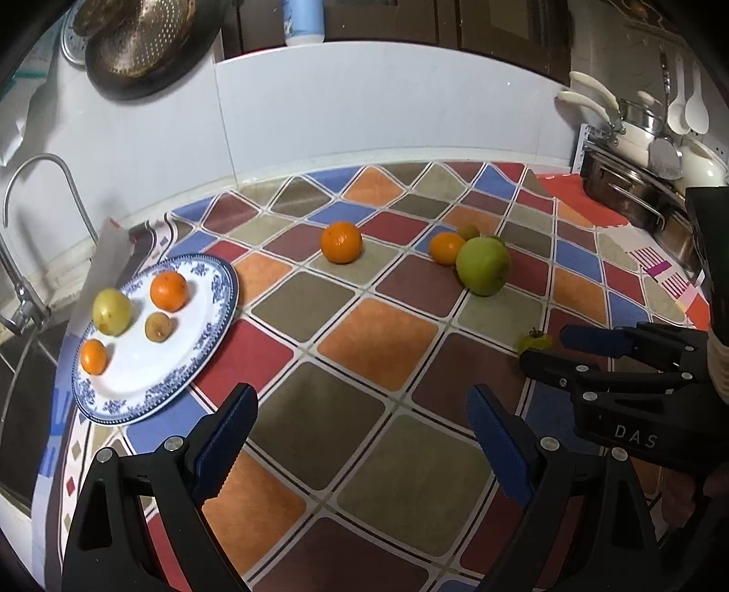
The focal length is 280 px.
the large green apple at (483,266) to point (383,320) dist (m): 0.090
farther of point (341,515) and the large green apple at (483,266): large green apple at (483,266)
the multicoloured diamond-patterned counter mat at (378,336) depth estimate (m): 0.205
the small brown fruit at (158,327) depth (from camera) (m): 0.197
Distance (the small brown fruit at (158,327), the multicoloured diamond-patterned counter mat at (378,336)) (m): 0.189
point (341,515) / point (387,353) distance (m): 0.112
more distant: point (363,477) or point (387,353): point (387,353)
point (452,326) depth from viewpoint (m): 0.208
